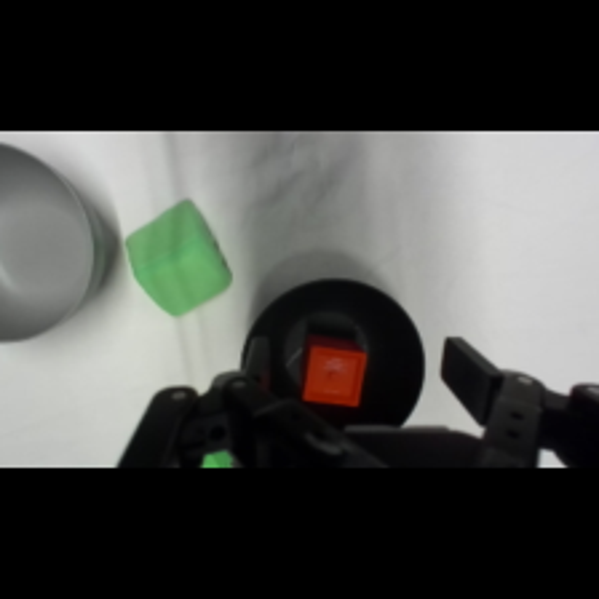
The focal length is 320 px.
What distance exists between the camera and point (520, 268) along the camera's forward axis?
1.174 feet

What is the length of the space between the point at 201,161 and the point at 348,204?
0.160 m

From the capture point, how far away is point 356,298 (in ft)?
1.070

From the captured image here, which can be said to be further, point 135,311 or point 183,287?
point 135,311

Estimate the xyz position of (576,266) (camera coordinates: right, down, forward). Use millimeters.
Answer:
(306, -42, 359)

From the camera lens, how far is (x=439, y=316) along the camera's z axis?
36.2cm

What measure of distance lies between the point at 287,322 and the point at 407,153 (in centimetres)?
21.9

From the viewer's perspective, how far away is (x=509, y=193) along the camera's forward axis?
1.141 ft

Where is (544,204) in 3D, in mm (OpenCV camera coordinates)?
(264, -108, 350)

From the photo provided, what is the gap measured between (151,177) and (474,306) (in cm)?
37.6

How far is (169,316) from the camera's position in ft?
1.163

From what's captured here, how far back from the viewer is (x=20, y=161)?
0.992 feet

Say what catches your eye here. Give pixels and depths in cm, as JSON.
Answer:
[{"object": "grey metal bowl", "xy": [46, 242], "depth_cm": 34.1}, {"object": "green cube", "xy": [177, 255], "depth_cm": 30.3}]

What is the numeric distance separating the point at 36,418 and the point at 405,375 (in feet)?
1.346

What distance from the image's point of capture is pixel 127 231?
1.125ft

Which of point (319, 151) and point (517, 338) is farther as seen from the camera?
point (517, 338)

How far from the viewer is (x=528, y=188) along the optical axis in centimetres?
34.8
